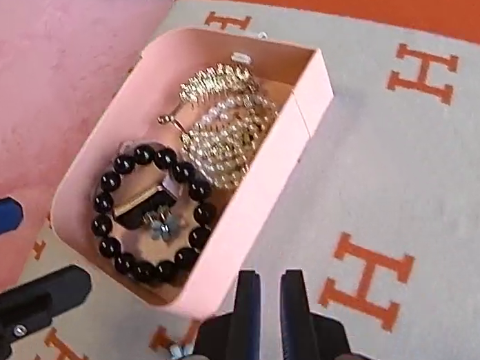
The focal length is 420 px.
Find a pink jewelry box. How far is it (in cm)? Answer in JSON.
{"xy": [149, 94], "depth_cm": 31.1}
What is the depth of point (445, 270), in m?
0.21
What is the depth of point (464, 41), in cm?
27.5
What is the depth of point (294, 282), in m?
0.12
